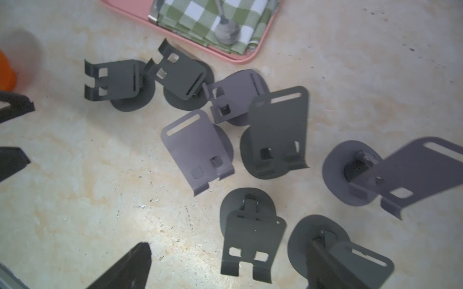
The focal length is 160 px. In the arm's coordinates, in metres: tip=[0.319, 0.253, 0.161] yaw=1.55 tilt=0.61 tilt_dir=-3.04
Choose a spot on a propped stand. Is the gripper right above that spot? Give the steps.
Propped stand: at (272, 143)
Going straight down, the gripper lands at: (234, 219)
Error right in the image ≈ 0.041 m
Error up in the image ≈ 0.072 m
Image right, in the arm's axes = (cos(yaw), sin(yaw)) = (cos(1.55), sin(1.55)) = (0.021, 1.000)
Image up, in the arm's axes = (-sin(yaw), cos(yaw)) = (-1.000, 0.021)
Move = error right × image right + error up × image up = 0.041 × (0.021, 1.000) + 0.072 × (-1.000, 0.021) = (-0.071, 0.043) m
Target = tip + move = (0.319, 0.253) + (-0.071, 0.043) = (0.248, 0.296) m
Length of the move = √((-0.071)² + 0.043²) = 0.083 m
Lined up (within 0.02 m)? 0.083 ≥ 0.02, so no
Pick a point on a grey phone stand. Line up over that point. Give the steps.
Grey phone stand: at (253, 228)
Going straight down, the gripper lands at: (234, 219)
Error right in the image ≈ 0.018 m
Error up in the image ≈ -0.008 m
Image right, in the arm's axes = (cos(yaw), sin(yaw)) = (cos(1.55), sin(1.55)) = (0.021, 1.000)
Image up, in the arm's axes = (-sin(yaw), cos(yaw)) = (-1.000, 0.021)
Move = error right × image right + error up × image up = 0.018 × (0.021, 1.000) + (-0.008) × (-1.000, 0.021) = (0.008, 0.018) m
Target = tip + move = (0.319, 0.253) + (0.008, 0.018) = (0.327, 0.271) m
Length of the move = √(0.008² + 0.018²) = 0.01970 m
Lined up already (within 0.02 m)? 0.01970 < 0.02, so yes
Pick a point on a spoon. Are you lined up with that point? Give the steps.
Spoon: at (227, 29)
Going straight down, the gripper lands at: (234, 219)
Error right in the image ≈ -0.015 m
Error up in the image ≈ 0.247 m
Image right, in the arm's axes = (cos(yaw), sin(yaw)) = (cos(1.55), sin(1.55)) = (0.021, 1.000)
Image up, in the arm's axes = (-sin(yaw), cos(yaw)) = (-1.000, 0.021)
Move = error right × image right + error up × image up = -0.015 × (0.021, 1.000) + 0.247 × (-1.000, 0.021) = (-0.247, -0.010) m
Target = tip + move = (0.319, 0.253) + (-0.247, -0.010) = (0.072, 0.243) m
Length of the move = √((-0.247)² + (-0.010)²) = 0.247 m
Lined up (within 0.02 m)? 0.247 ≥ 0.02, so no
